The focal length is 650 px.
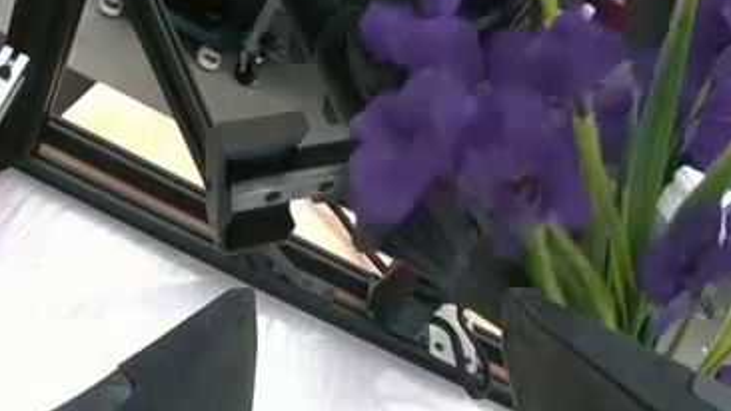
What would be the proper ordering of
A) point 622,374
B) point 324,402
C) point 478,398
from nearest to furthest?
point 622,374 → point 324,402 → point 478,398

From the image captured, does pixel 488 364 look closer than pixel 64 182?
No

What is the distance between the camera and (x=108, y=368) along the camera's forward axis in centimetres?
42.0

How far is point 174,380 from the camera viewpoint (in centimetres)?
6.9

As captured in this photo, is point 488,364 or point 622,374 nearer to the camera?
point 622,374

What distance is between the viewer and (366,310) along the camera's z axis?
1.908ft

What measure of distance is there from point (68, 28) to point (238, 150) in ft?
0.987

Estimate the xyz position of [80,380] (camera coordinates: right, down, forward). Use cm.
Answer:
(-18.3, 11.2, 40.2)

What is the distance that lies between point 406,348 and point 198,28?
2296 millimetres

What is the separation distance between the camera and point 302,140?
23.4 centimetres

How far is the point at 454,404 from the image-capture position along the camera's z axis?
22.62 inches

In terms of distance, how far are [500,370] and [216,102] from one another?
6.654 ft

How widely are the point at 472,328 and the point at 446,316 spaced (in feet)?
0.106

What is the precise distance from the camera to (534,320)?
94mm

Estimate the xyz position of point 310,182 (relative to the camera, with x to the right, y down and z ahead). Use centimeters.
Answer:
(-2.1, -0.9, 24.1)

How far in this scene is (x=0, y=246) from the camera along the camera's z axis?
1.448ft

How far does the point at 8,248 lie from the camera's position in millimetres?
445

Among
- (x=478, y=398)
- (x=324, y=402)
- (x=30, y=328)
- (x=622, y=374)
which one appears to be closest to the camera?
(x=622, y=374)

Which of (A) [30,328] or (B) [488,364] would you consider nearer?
(A) [30,328]

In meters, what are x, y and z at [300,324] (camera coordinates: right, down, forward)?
(-0.056, 0.101, 0.548)

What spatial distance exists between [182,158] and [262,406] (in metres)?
0.263

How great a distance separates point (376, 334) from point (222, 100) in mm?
2057

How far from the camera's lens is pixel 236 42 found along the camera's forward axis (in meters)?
2.666
